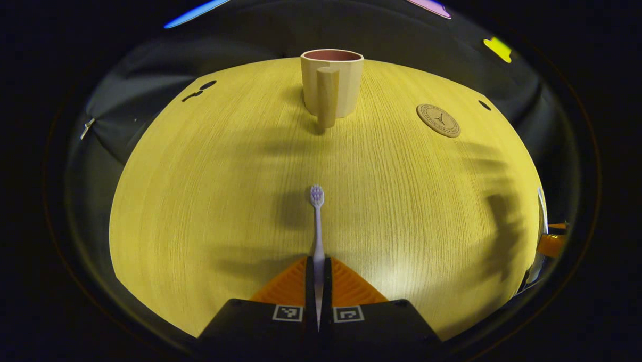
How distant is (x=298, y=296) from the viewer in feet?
0.255

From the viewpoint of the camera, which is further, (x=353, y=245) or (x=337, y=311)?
(x=353, y=245)

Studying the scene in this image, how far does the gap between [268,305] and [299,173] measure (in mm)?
142

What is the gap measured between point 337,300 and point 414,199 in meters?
0.138

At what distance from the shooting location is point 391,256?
0.135 m

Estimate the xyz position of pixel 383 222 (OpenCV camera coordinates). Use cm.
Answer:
(6.0, 4.4, 15.1)

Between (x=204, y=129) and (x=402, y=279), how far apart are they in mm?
348

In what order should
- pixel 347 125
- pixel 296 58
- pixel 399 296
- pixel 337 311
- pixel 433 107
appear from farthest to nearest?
pixel 296 58 > pixel 433 107 > pixel 347 125 > pixel 399 296 > pixel 337 311

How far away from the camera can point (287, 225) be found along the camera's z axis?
0.151 metres

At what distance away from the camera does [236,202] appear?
0.161m

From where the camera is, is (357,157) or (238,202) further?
(357,157)

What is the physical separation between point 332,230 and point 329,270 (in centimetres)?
4.4

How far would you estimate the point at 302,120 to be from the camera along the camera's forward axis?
21.8 cm

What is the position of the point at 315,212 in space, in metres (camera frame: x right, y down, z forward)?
(-0.004, 0.031, 0.147)

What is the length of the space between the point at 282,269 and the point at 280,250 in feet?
0.067

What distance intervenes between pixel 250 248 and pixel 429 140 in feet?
0.890

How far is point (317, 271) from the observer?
117mm

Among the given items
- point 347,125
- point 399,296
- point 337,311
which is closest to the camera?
point 337,311

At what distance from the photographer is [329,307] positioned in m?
0.068

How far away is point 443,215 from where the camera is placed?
152mm

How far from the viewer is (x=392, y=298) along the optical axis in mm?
113

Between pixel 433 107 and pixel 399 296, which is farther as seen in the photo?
pixel 433 107

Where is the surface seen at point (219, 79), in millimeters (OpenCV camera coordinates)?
(-276, -319, 323)
